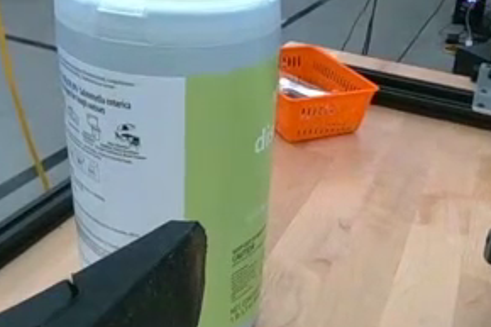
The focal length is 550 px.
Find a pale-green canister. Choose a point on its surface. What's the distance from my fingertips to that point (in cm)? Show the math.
Where the fingertips would meet: pixel (365, 230), depth ≈ 11.0 cm
Pale-green canister: pixel (166, 146), depth ≈ 24.7 cm
Forward = object depth - fingertip depth = 24.7 - 11.0 = 13.7 cm
Right of the fingertips ≈ -7.6 cm
Down from the fingertips ≈ -1.4 cm
Distance = √(forward² + right² + down²) = √(13.7² + (-7.6)² + (-1.4)²) = 15.7 cm
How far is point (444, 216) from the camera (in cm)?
48.8
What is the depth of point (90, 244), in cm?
28.7
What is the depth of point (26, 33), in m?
3.208
